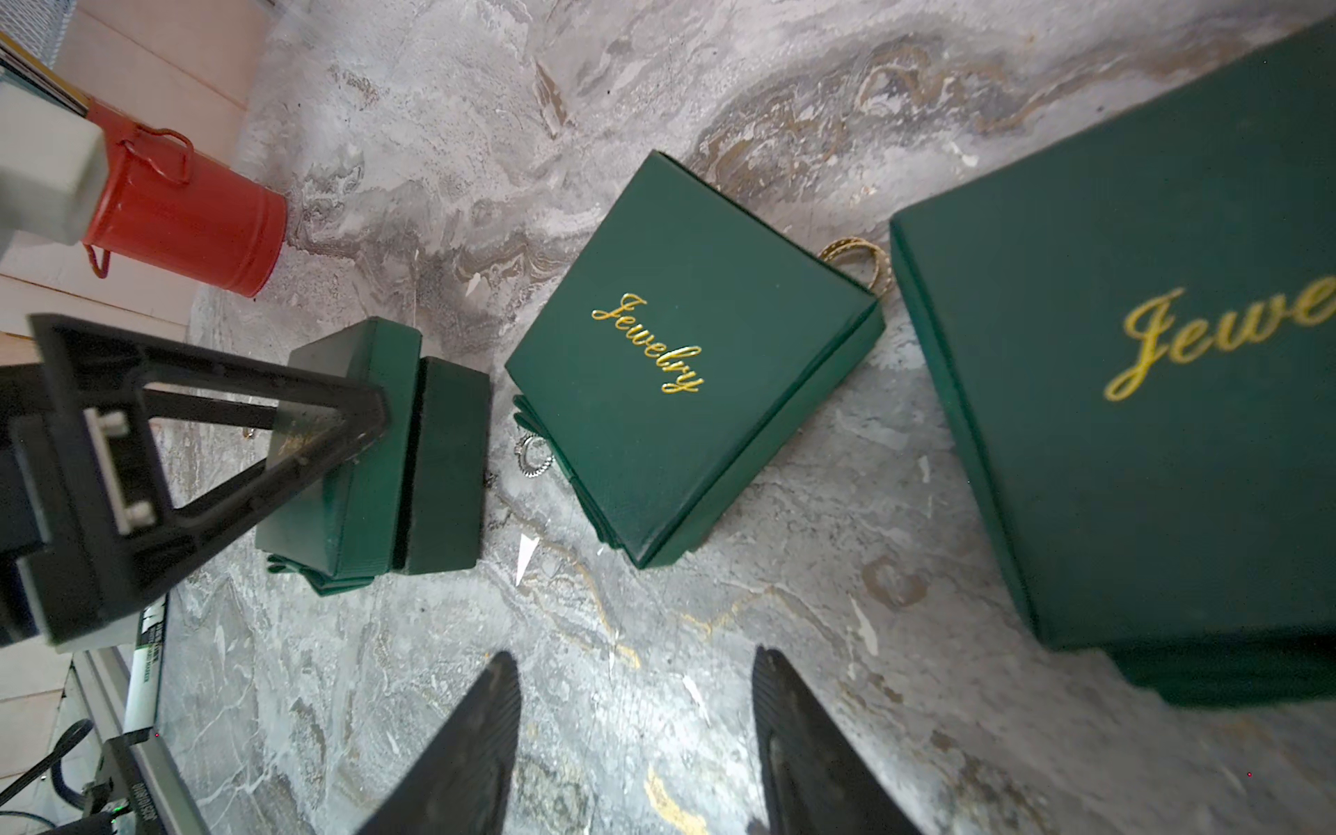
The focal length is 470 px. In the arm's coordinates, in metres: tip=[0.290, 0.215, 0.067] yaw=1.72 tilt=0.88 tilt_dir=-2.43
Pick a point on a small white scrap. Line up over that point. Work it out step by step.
Small white scrap: at (526, 543)
Spot straight below the gripper: (744, 633)
Gap right in the picture ≈ -0.091 m
Gap up in the picture ≈ 0.024 m
Picture right, in the arm's axes = (cos(yaw), sin(yaw)) = (cos(1.72), sin(1.72)) = (-0.149, 0.989)
Picture up, in the arm's axes = (-sin(yaw), cos(yaw)) = (-0.989, -0.149)
Move = gap right × picture right + gap up × picture up = -0.091 × (-0.149, 0.989) + 0.024 × (-0.989, -0.149) = (-0.010, -0.094) m
New position = tip + move = (0.290, 0.215) + (-0.010, -0.094) = (0.280, 0.121) m
Length of the move = √((-0.010)² + (-0.094)²) = 0.095 m
Lined up before the move (within 0.02 m)? 0.095 ≥ 0.02, so no
